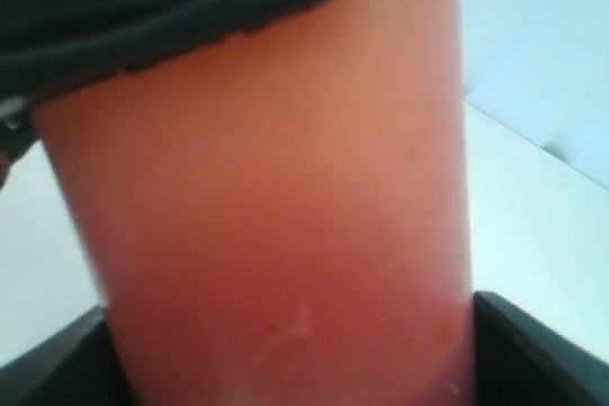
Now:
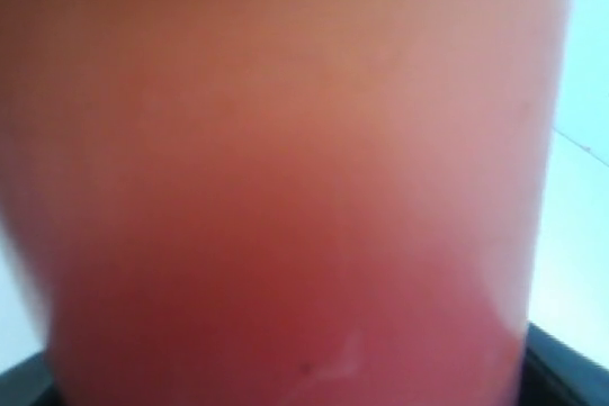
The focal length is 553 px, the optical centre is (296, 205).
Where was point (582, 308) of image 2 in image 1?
out of view
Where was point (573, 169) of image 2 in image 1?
out of view
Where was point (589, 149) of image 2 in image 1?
out of view
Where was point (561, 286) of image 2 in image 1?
out of view
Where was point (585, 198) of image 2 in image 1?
out of view
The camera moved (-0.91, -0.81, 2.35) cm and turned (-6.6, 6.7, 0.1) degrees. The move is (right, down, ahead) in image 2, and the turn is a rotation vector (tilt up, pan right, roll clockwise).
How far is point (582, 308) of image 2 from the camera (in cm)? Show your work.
Same point in image 1: out of view, so can't triangulate
Estimated depth ~ 37.4 cm
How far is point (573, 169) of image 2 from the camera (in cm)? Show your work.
Same point in image 1: out of view, so can't triangulate
Estimated depth ~ 49.9 cm
